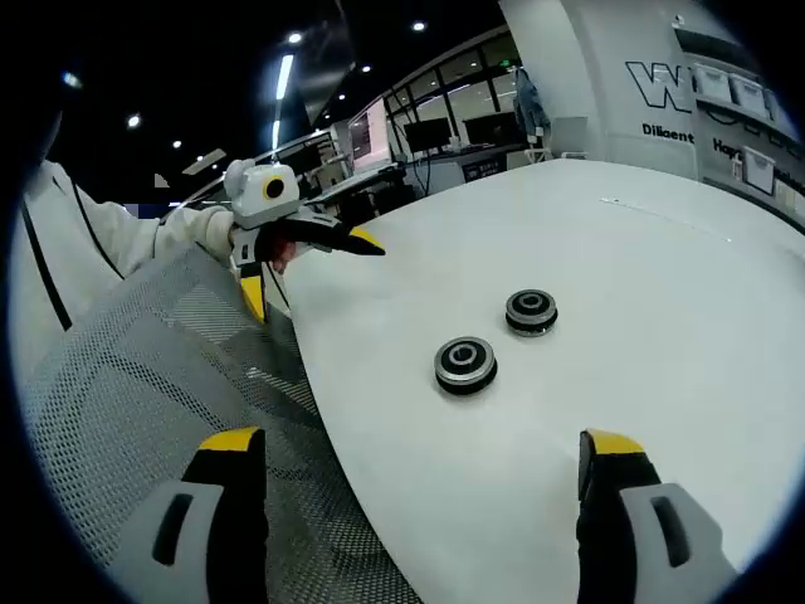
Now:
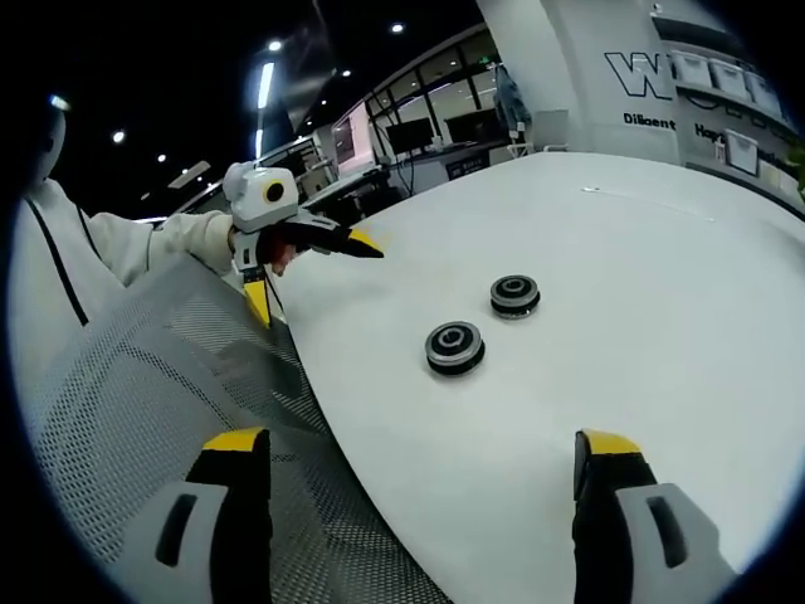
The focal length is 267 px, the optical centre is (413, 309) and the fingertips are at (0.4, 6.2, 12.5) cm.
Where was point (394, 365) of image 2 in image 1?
[400, 378]
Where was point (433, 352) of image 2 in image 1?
[442, 370]
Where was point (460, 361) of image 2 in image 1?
[472, 381]
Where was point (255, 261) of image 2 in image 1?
[254, 257]
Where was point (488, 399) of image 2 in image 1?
[498, 423]
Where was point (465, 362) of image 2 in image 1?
[476, 382]
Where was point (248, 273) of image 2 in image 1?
[245, 269]
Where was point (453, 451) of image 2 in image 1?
[457, 475]
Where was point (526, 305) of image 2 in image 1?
[543, 323]
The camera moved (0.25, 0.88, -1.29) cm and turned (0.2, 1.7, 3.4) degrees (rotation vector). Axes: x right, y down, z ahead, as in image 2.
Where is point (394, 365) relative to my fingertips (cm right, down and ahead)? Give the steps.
Match in image 1: (400, 378)
Lens distortion: small
With the camera's turn undone = (400, 378) rotated by (-0.2, -1.7, -3.4) degrees = (396, 380)
Parallax in y = 380 − 365 = 15 px
Pixels from centre = 380 − 309 = 71 px
Depth = (focal length × move down − pixels from centre × move ahead) ÷ parallax = (267 × 0.88 − 71 × (-1.29)) ÷ 15 = (234.96 − (-91.59)) ÷ 15 = 326.55 ÷ 15 = 21.8 cm
Right of the camera = (x − centre x) × depth ÷ focal length = (394 − 413) × 21.8 ÷ 267 = -1.6 cm
Down from the camera = (y − centre y) × depth ÷ focal length = (365 − 309) × 21.8 ÷ 267 = 4.6 cm
From the fingertips = (right, down, depth) − fingertips = (-1.6, 4.6, 21.8) − (0.4, 6.2, 12.5) = (-2.0, -1.6, 9.3) cm
Is that point where the fingertips would close? no
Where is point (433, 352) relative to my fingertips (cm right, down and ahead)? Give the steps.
Match in image 1: (442, 370)
Lens distortion: small
With the camera's turn undone = (442, 370) rotated by (-0.2, -1.7, -3.4) degrees = (438, 369)
Parallax in y = 369 − 352 = 17 px
Pixels from centre = 369 − 309 = 60 px
Depth = (focal length × move down − pixels from centre × move ahead) ÷ parallax = (267 × 0.88 − 60 × (-1.29)) ÷ 17 = (234.96 − (-77.4)) ÷ 17 = 312.36 ÷ 17 = 18.4 cm
Right of the camera = (x − centre x) × depth ÷ focal length = (433 − 413) × 18.4 ÷ 267 = 1.4 cm
Down from the camera = (y − centre y) × depth ÷ focal length = (352 − 309) × 18.4 ÷ 267 = 3.0 cm
From the fingertips = (right, down, depth) − fingertips = (1.4, 3.0, 18.4) − (0.4, 6.2, 12.5) = (1.0, -3.2, 5.9) cm
Is that point where the fingertips would close? no
